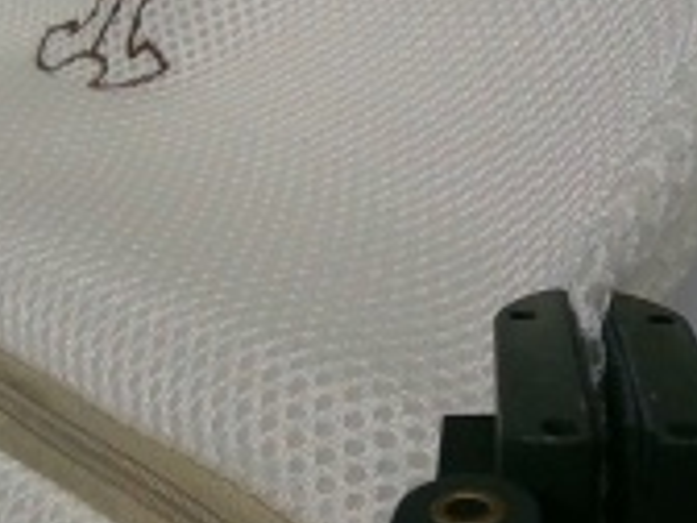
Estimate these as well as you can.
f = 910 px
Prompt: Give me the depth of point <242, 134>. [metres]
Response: 0.204 meters.

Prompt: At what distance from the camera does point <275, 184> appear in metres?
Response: 0.191 meters.

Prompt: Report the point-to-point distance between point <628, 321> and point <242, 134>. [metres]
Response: 0.127 meters.

